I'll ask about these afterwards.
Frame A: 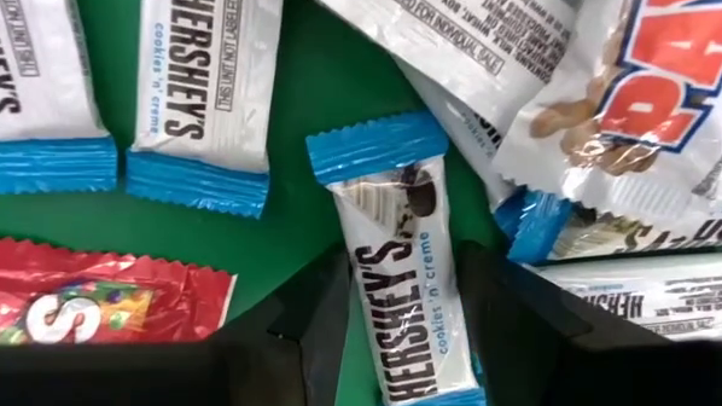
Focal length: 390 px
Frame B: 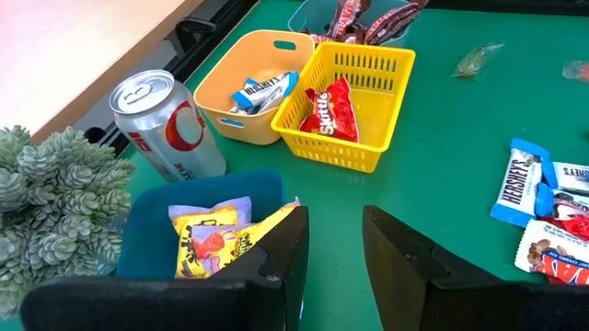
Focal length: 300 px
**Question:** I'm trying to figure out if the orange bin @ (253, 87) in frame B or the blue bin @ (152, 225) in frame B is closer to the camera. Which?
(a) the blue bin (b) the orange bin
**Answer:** a

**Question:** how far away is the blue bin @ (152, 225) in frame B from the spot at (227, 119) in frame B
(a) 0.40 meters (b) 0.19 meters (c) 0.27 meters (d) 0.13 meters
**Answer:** d

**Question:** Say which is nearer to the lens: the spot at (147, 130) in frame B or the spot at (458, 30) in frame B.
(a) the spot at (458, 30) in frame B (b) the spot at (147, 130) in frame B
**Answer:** b

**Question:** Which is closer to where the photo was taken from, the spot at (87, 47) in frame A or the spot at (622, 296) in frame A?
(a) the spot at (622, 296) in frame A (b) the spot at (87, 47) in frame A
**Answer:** b

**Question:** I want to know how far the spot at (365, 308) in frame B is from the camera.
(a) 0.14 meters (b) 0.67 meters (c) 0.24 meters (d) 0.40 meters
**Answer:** c

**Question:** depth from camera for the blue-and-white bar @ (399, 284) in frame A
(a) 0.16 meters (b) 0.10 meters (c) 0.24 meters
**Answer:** b

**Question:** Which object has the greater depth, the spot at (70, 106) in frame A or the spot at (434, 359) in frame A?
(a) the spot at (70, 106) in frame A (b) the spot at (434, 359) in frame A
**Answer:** b

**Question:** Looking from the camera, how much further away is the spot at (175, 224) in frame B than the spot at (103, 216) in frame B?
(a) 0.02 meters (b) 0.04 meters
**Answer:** b

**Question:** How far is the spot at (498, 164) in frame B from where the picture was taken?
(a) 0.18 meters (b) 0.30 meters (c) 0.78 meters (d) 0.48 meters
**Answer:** b

